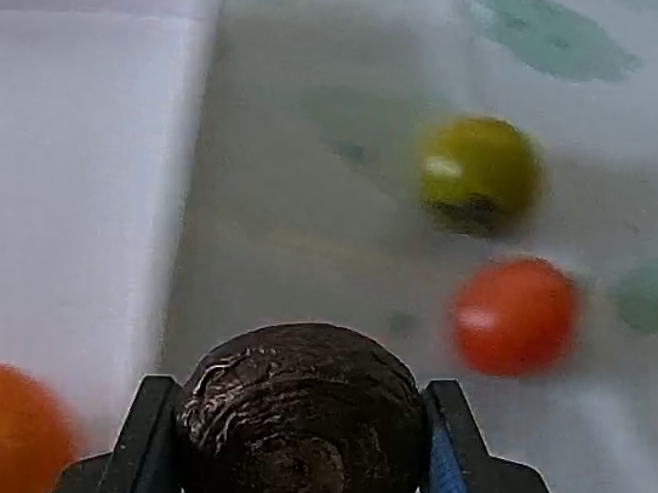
Query: Suppose we store range-from-camera for the dark brown round fruit @ 303,425 and the green tomato @ 478,164. Which gets the minimum of the two ranges, the dark brown round fruit @ 303,425 or the green tomato @ 478,164?
Result: The dark brown round fruit.
Query: Which side border of the image, right or left, has less space between it and the green tomato @ 478,164?
Result: Right.
Query: Along the image's horizontal, which way should someone push the dark brown round fruit @ 303,425 to move it toward the green tomato @ 478,164, right or left?
Result: Right.
Query: Scrolling through this picture from its lower end, which of the green tomato @ 478,164 or the dark brown round fruit @ 303,425 do you come across first?
Result: The dark brown round fruit.
Query: If a second camera were placed far out along the first camera's view direction, facing back at it, which object would it see as more distant, the dark brown round fruit @ 303,425 or the green tomato @ 478,164?
Result: The dark brown round fruit.
